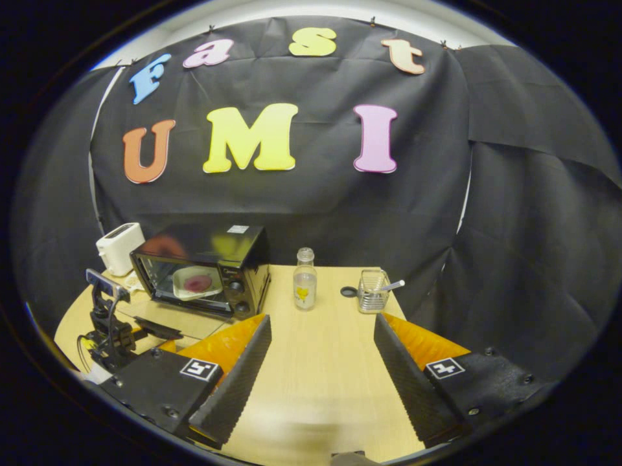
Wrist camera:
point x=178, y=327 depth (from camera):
40.9 centimetres
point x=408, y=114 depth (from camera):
60.0 centimetres
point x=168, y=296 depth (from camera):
46.3 centimetres
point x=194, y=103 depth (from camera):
56.1 centimetres
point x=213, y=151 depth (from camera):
65.5 centimetres
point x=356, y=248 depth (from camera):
79.8 centimetres
